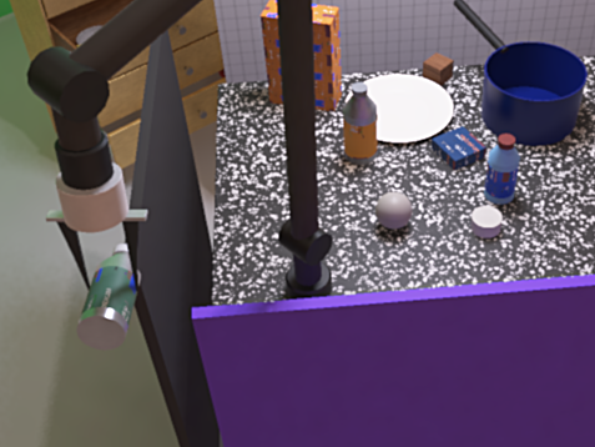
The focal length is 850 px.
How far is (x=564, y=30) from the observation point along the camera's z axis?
217.2cm

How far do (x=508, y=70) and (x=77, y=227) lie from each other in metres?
1.092

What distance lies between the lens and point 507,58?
5.743 ft

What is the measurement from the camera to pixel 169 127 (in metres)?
1.708

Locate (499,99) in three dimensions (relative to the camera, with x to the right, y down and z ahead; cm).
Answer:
(39.4, -24.2, 164.3)

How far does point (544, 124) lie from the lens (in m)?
1.639

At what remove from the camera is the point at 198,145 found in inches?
114.38

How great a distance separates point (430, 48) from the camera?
7.197 ft

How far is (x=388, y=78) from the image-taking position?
6.049 ft

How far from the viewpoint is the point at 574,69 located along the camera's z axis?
170.5cm

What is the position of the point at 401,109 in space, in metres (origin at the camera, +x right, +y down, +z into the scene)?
(0.218, -0.241, 1.783)

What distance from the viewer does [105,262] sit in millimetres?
1114

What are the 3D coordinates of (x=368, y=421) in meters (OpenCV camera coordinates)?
(0.127, 0.353, 1.516)

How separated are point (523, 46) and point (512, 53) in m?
0.026
